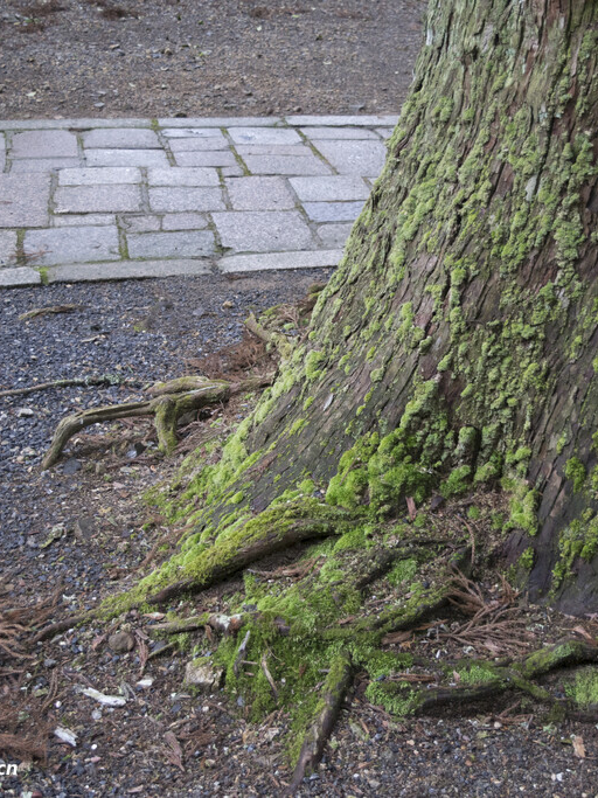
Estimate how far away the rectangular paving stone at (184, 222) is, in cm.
571.5
